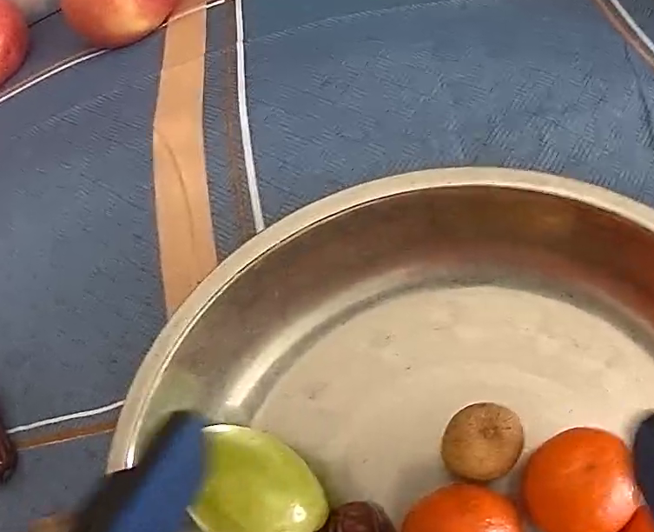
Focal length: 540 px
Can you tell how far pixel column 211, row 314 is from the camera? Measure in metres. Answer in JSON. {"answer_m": 0.172}
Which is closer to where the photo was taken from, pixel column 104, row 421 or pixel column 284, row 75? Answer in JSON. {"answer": "pixel column 104, row 421"}
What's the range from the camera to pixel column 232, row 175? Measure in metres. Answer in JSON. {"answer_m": 0.222}
